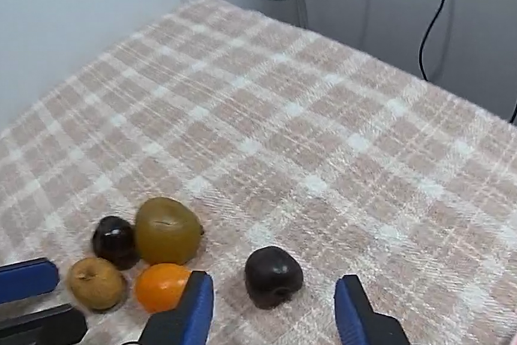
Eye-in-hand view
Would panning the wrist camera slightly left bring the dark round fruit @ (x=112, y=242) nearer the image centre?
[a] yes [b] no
a
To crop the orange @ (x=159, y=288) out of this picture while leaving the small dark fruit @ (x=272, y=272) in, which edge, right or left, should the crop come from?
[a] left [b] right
a
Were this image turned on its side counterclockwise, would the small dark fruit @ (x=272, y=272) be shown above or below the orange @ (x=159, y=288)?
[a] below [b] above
b
